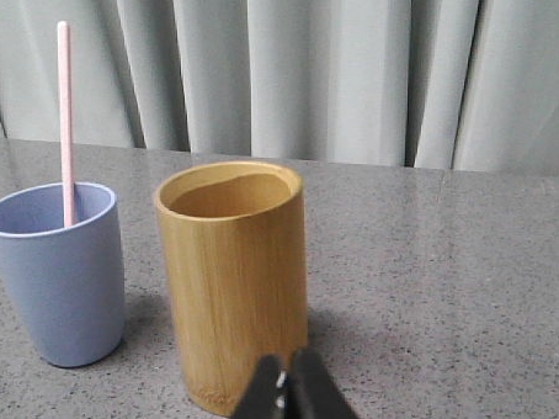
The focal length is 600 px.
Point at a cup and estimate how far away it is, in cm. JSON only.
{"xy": [62, 274], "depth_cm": 35.3}
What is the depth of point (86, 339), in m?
0.39
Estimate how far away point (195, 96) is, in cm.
74.4
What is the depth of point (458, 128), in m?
0.67
